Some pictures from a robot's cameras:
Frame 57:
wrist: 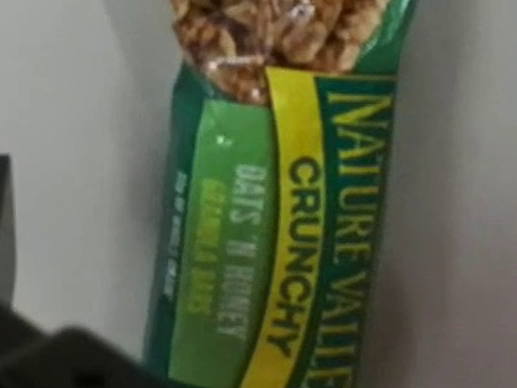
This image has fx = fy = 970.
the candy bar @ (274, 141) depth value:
16.8 centimetres
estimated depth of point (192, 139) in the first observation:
17.1 centimetres
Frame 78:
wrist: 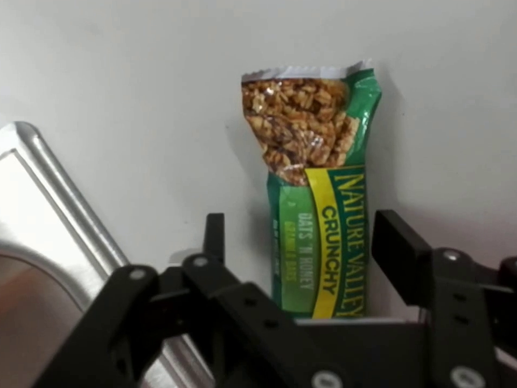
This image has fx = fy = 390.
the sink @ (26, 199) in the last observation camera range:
17.5 centimetres
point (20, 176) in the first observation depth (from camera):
19.2 centimetres
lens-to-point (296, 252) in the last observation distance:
15.7 centimetres
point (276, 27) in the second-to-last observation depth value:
16.4 centimetres
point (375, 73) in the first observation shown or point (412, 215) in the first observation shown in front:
point (375, 73) in the first observation shown
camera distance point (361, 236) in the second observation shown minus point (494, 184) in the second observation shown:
-2.4 centimetres
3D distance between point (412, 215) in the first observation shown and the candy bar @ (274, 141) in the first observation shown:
4.9 centimetres
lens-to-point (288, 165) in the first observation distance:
16.9 centimetres
